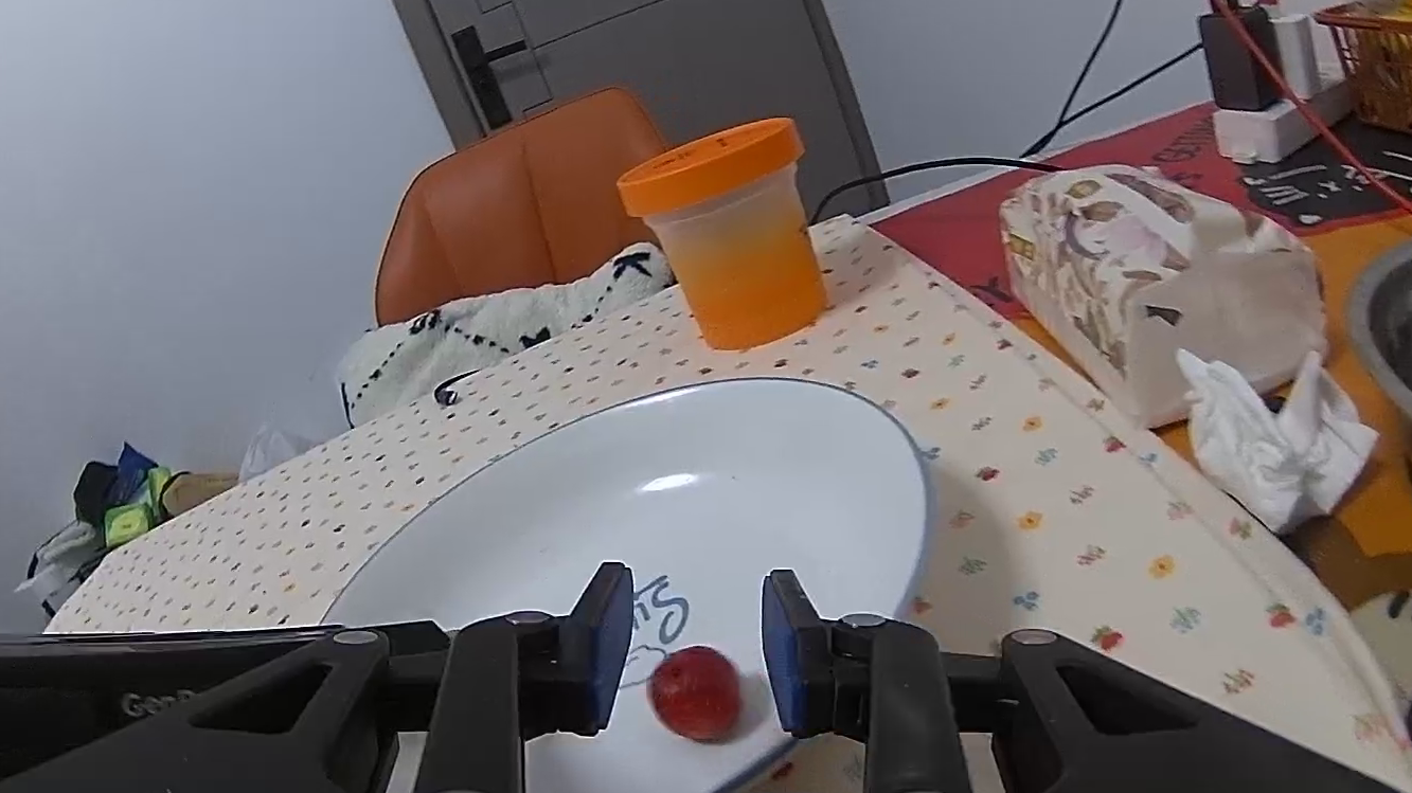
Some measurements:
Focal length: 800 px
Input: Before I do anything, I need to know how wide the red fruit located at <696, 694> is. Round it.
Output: 1in
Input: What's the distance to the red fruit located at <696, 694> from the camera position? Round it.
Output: 7in
